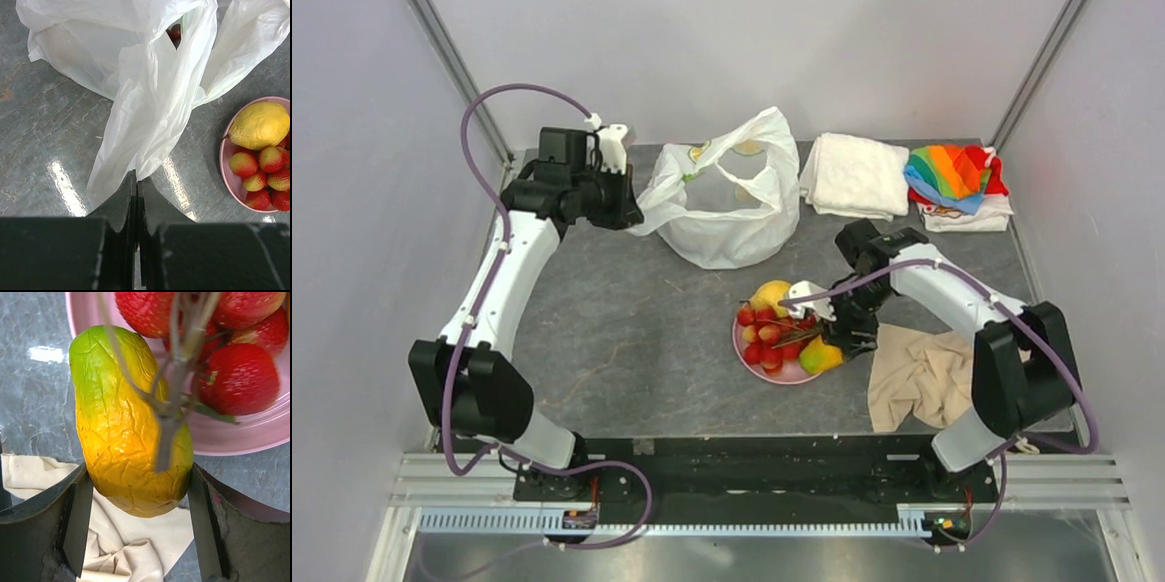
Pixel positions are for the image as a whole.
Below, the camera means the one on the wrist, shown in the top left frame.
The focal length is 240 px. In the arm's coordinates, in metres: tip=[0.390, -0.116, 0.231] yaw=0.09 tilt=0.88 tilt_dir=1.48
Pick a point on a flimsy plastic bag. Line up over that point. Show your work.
Flimsy plastic bag: at (149, 90)
Going straight down, the gripper lands at: (110, 155)
Error right in the picture ≈ 0.007 m
Error up in the picture ≈ 0.053 m
Picture right, in the arm's axes = (cos(yaw), sin(yaw)) = (cos(0.09), sin(0.09)) = (0.996, 0.090)
Picture up, in the arm's axes = (-sin(yaw), cos(yaw)) = (-0.090, 0.996)
Move = error right × picture right + error up × picture up = 0.007 × (0.996, 0.090) + 0.053 × (-0.090, 0.996) = (0.002, 0.053) m
Target = tip + move = (0.390, -0.116) + (0.002, 0.053) = (0.392, -0.063) m
Distance to move = √(0.002² + 0.053²) = 0.053 m
Lined up before moving (within 0.02 m)? 0.053 ≥ 0.02, so no
